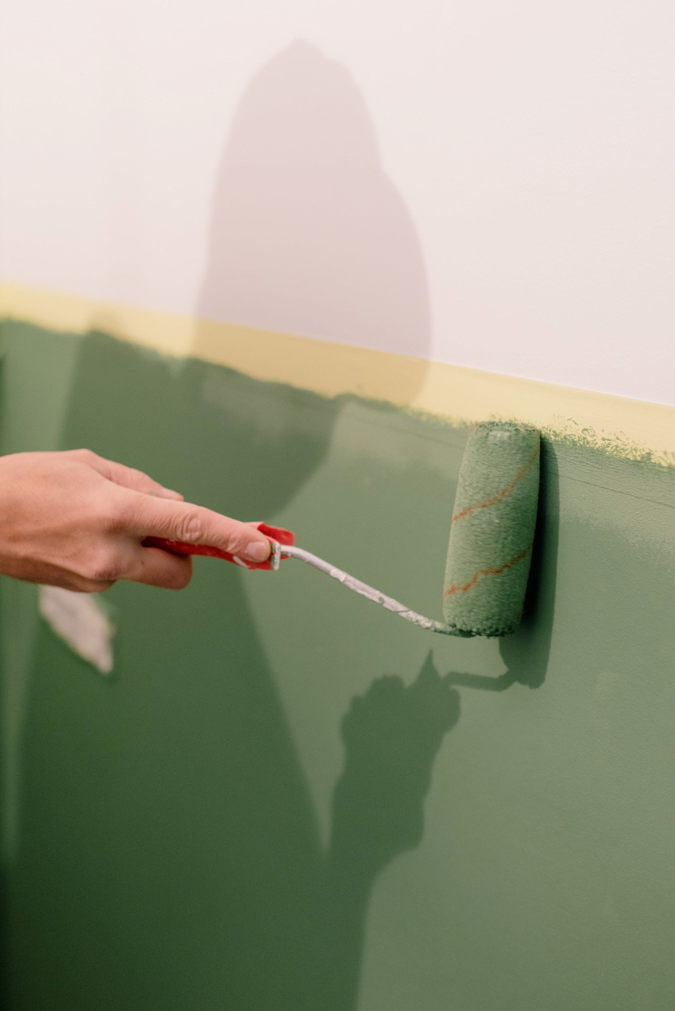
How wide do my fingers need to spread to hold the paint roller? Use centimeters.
about 11.4 cm
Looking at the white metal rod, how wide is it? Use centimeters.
about 0.5 cm
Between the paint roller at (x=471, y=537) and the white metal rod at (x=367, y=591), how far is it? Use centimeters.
about 7.4 cm
